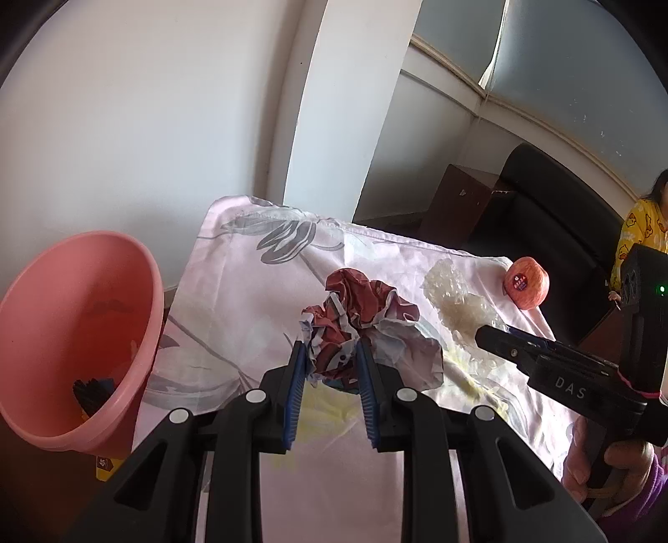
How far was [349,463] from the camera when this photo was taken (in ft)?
0.482

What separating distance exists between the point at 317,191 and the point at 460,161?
123.4cm

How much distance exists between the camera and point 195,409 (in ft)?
0.465

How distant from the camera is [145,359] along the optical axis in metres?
0.131

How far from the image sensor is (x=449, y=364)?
8.82 inches

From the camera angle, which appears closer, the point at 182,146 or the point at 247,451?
the point at 247,451

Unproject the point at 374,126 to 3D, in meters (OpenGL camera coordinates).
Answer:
(0.114, 0.427, -0.599)

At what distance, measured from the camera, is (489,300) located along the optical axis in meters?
0.310

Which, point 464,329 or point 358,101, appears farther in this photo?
point 358,101

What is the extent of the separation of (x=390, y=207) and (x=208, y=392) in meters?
1.346

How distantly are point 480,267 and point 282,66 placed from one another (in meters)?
0.605

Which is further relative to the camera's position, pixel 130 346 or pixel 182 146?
pixel 182 146

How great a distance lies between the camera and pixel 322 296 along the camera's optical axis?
25.5 cm

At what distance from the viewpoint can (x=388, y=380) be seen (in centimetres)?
8.9

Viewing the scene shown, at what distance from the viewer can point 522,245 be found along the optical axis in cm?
90.8

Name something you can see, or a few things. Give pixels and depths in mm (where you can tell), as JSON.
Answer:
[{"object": "plastic wrap", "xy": [459, 304], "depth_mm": 195}, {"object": "pink floral cloth", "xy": [259, 292], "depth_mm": 237}, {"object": "brown cabinet", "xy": [464, 200], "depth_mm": 726}, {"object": "pink basin", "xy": [84, 317]}]

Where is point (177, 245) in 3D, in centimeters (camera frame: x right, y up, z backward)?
(-43.3, 10.8, -62.2)

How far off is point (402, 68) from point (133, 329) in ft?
3.631
